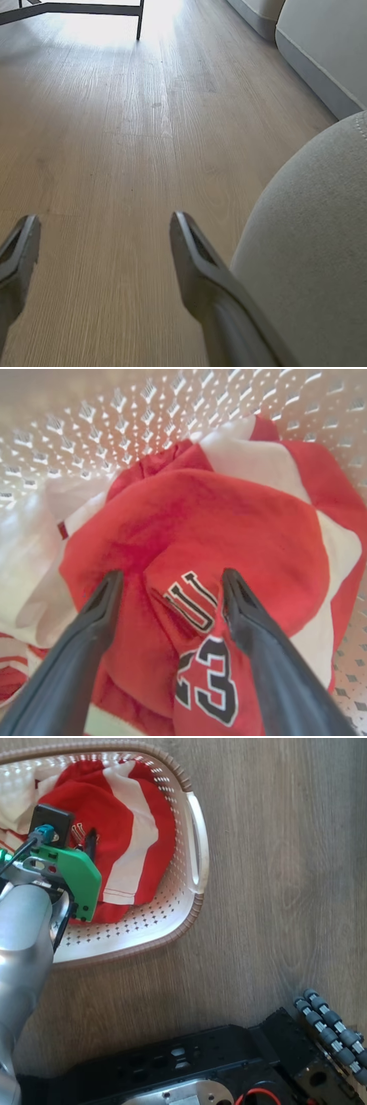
If I'm looking through this camera, how far away is pixel 219,108? -> 37.8 inches
For pixel 245,12 and pixel 255,171, whose distance to the camera is larger? -> pixel 245,12
What is the distance between the camera and pixel 142,348? -> 16.7 inches
Which is further into the scene, pixel 72,320 or pixel 68,53? -> pixel 68,53
From where this photo was taken, how far away is pixel 72,360? -> 15.4 inches
What's the straight distance from pixel 142,348 over to pixel 68,53? -> 41.5 inches
What's the as-the-crow-flies distance from pixel 219,108 to pixel 72,360? -> 29.7 inches
I want to know how far pixel 255,171 is from pixel 245,12. -> 45.0 inches
